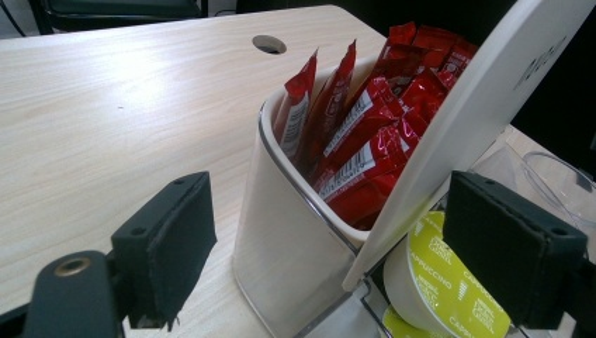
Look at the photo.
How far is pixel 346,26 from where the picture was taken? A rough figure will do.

~547 millimeters

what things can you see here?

there's a cream container with a raised lid, red packets, cappuccino capsules with green tops, a clear plastic cup, a light wood table and black gripper fingers.

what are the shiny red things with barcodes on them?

they're small red foil packets.

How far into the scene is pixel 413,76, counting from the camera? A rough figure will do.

~170 millimeters

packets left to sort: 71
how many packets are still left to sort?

there are 71 packets left to sort.

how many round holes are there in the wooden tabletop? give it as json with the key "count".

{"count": 1}

